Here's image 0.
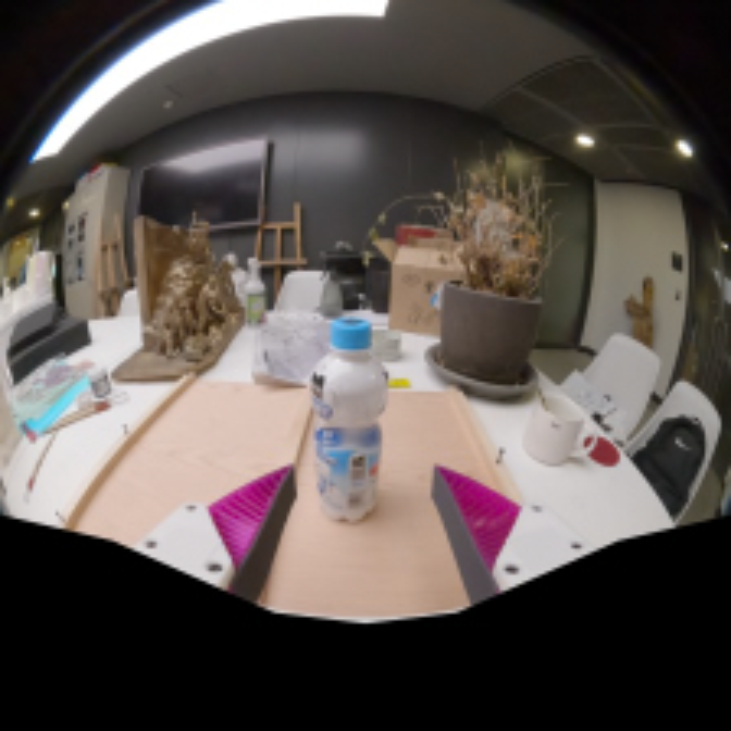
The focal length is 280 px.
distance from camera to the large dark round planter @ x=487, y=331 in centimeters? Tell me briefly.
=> The camera is 49.5 cm from the large dark round planter @ x=487, y=331.
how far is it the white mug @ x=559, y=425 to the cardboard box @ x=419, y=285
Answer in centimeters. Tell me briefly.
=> Estimated: 61.8 cm.
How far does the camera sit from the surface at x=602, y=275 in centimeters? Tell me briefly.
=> Close to 273.1 cm.
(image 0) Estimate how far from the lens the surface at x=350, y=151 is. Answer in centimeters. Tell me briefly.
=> 202.5 cm, roughly.
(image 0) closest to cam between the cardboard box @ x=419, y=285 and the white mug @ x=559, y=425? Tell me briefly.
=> the white mug
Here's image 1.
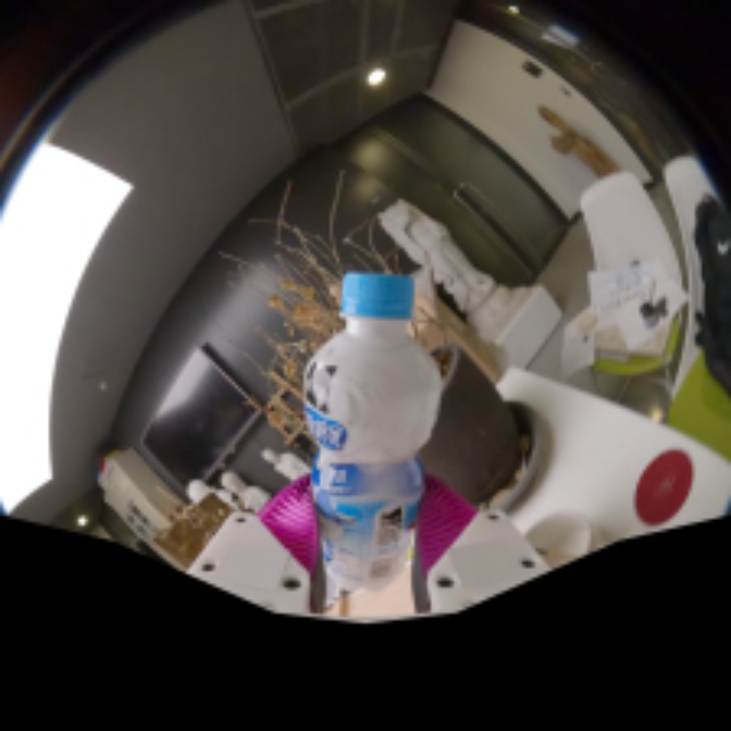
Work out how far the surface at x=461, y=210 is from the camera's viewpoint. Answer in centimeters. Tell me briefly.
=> I'd estimate 263.1 cm.
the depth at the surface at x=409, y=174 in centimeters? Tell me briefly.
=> Close to 256.4 cm.
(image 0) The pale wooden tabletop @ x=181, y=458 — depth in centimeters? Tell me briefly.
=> Around 31.9 cm.
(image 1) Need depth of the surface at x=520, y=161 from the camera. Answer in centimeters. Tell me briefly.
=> Its depth is about 252.3 cm.
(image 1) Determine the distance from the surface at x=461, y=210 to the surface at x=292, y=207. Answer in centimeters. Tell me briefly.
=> Roughly 176.0 cm.
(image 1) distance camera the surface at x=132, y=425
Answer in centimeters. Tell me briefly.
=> 244.3 cm or so.
